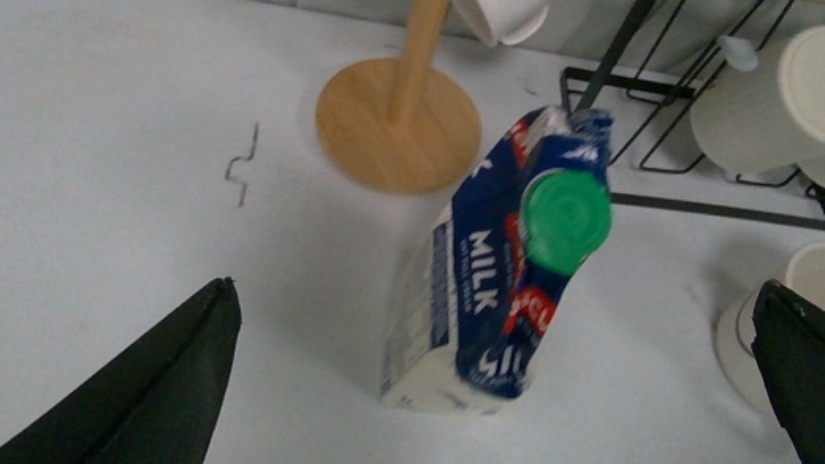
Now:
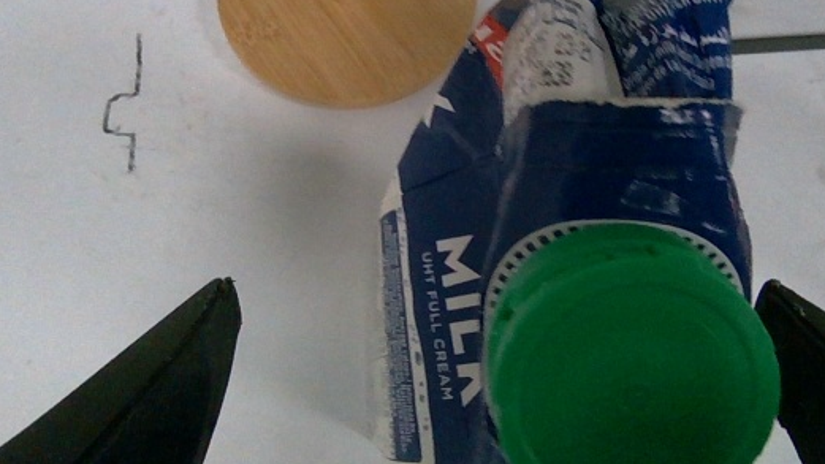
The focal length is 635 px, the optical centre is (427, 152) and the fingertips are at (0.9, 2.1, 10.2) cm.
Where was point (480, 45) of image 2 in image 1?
[512, 135]
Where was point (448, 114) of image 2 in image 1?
[487, 170]
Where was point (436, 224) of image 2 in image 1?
[470, 225]
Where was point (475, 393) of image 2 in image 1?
[484, 306]
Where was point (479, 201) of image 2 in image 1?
[496, 212]
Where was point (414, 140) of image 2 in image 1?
[463, 185]
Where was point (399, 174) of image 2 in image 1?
[452, 203]
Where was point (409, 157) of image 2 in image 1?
[460, 193]
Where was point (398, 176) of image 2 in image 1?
[451, 204]
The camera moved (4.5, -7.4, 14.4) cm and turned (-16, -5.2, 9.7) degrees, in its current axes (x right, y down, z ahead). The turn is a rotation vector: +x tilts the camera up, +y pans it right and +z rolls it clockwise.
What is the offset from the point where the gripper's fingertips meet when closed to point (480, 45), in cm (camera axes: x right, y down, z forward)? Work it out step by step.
Same point in image 1: (512, 135)
Lens distortion: small
Without the rotation = (512, 135) rotated by (16, 5.2, -9.7) degrees = (558, -70)
Parallax in y = -70 - 45 = -115 px
Pixels from centre = -70 - 152 = -222 px
Depth = (focal length * move down - pixels from centre * move ahead) / parallax = (635 * (-7.4) - (-222) * 14.4) / (-115) = (-4699 - (-3196.8)) / (-115) = -1502.2 / (-115) = 13.1 cm
Right of the camera = (x - centre x) * depth / focal length = (480 - 427) * 13.1 / 635 = 1.1 cm
Down from the camera = (y - centre y) * depth / focal length = (45 - 152) * 13.1 / 635 = -2.2 cm
From the fingertips = (right, down, depth) - fingertips = (1.1, -2.2, 13.1) - (0.9, 2.1, 10.2) = (0.2, -4.3, 2.9) cm
Is that point where the fingertips would close? no
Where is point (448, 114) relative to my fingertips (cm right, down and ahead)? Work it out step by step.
Same point in image 1: (487, 170)
Lens distortion: small
Without the rotation = (487, 170) rotated by (16, 5.2, -9.7) degrees = (536, -27)
Parallax in y = -27 - 114 = -141 px
Pixels from centre = -27 - 152 = -179 px
Depth = (focal length * move down - pixels from centre * move ahead) / parallax = (635 * (-7.4) - (-179) * 14.4) / (-141) = (-4699 - (-2577.6)) / (-141) = -2121.4 / (-141) = 15.0 cm
Right of the camera = (x - centre x) * depth / focal length = (448 - 427) * 15.0 / 635 = 0.5 cm
Down from the camera = (y - centre y) * depth / focal length = (114 - 152) * 15.0 / 635 = -0.9 cm
From the fingertips = (right, down, depth) - fingertips = (0.5, -0.9, 15.0) - (0.9, 2.1, 10.2) = (-0.4, -3.0, 4.8) cm
Is that point where the fingertips would close? no
